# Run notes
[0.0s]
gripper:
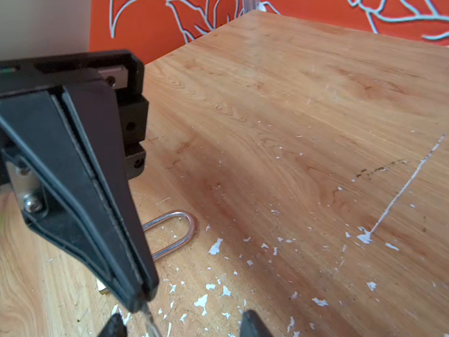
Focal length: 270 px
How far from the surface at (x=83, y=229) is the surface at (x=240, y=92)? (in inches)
Roughly 16.8 in.
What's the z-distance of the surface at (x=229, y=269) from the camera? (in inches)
Roughly 10.4 in.
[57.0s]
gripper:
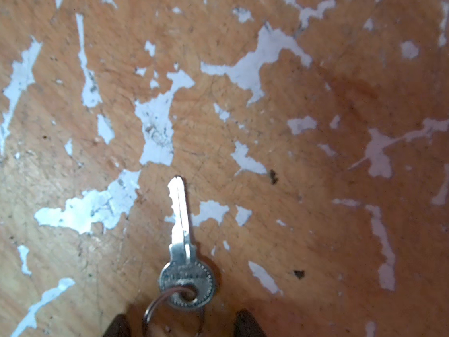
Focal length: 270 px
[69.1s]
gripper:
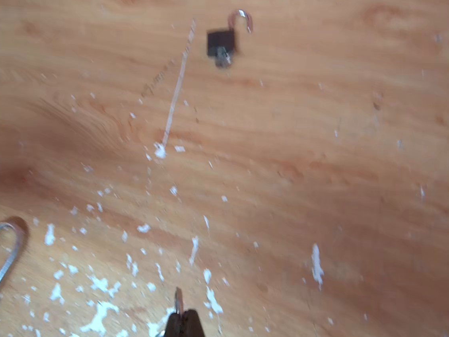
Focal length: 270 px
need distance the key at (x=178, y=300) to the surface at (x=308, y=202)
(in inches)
Roughly 5.5 in.
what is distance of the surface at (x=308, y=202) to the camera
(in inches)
Roughly 9.9 in.
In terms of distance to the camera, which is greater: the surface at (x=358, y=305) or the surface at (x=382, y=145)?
The surface at (x=382, y=145).
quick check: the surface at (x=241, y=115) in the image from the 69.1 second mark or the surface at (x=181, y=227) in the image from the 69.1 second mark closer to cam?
The surface at (x=181, y=227) in the image from the 69.1 second mark.
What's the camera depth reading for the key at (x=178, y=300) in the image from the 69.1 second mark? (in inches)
Roughly 8.9 in.
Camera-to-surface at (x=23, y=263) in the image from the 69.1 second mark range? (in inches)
Roughly 9.5 in.
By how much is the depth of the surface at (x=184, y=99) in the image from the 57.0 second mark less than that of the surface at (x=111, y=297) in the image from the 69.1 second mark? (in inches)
5.4 in.
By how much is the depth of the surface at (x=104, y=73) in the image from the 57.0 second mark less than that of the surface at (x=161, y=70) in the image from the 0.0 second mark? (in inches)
20.0 in.
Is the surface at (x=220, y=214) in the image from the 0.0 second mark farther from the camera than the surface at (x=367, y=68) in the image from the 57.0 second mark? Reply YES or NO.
YES.
